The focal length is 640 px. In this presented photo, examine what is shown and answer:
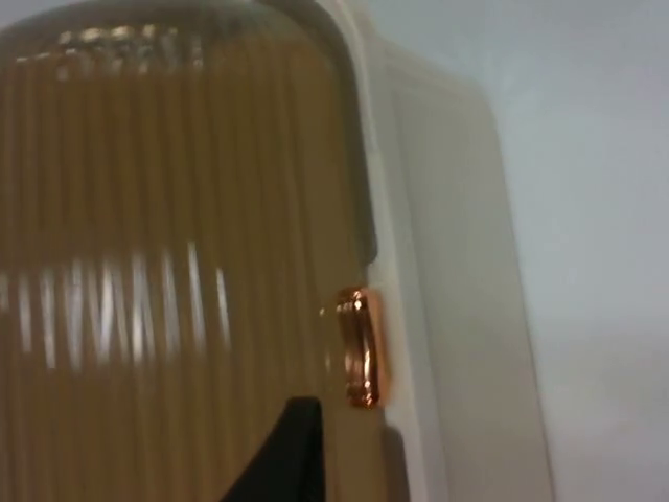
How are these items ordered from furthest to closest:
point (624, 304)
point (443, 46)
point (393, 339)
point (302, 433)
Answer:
1. point (443, 46)
2. point (624, 304)
3. point (393, 339)
4. point (302, 433)

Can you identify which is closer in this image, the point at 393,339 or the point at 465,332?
the point at 393,339

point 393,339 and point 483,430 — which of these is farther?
point 483,430

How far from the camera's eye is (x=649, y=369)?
0.979 feet

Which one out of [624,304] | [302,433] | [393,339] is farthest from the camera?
[624,304]

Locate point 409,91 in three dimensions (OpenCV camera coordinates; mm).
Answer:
(35, -86, 322)

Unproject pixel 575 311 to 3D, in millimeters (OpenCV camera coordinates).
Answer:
(118, 24, 322)

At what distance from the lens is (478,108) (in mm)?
362

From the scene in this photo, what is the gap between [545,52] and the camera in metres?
0.335

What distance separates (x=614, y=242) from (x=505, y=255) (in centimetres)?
5.7

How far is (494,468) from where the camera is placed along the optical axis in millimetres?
310

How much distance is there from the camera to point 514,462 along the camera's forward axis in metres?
0.321

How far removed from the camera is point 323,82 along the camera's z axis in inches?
10.59

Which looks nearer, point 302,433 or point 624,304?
point 302,433

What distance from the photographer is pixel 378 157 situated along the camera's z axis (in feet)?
0.856

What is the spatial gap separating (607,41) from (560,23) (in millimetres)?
28

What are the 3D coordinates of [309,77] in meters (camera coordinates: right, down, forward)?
(-0.012, -0.078, 0.273)

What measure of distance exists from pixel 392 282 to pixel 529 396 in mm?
135

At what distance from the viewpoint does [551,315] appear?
330 mm

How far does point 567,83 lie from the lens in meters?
0.326

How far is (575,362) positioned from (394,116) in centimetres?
15.2

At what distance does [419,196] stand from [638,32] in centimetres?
12.9
